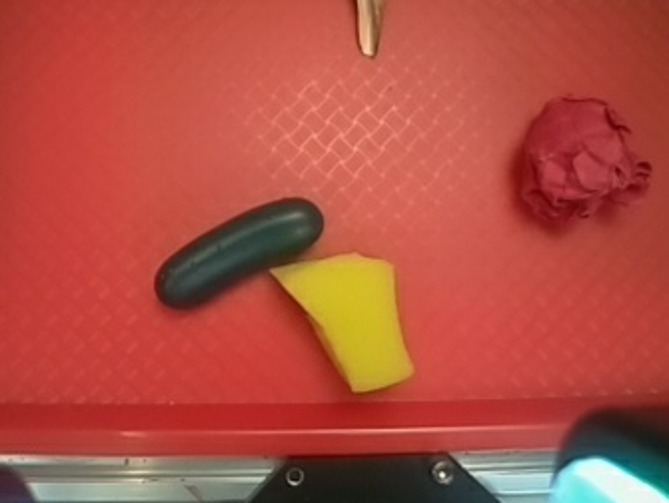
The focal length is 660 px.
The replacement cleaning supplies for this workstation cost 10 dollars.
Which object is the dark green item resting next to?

The yellow sponge-like piece.

Work out how far the pickle at x=238, y=254 is from the camera's viewpoint.

254 mm.

the depth at the sponge at x=352, y=318?

245 mm.

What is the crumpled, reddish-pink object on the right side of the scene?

What appears to be a crumpled ball of paper.

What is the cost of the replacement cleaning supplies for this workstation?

The replacement cleaning supplies cost 10 dollars.

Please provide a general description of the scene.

Several objects lie on a red surface with a woven texture pattern. Among them are a dark green elongated object, a yellow angular piece, and a crumpled reddish-pink ball, while the tip of a light brown object is visible at the top. A metal rail and a black bracket with screws run along the bottom edge.

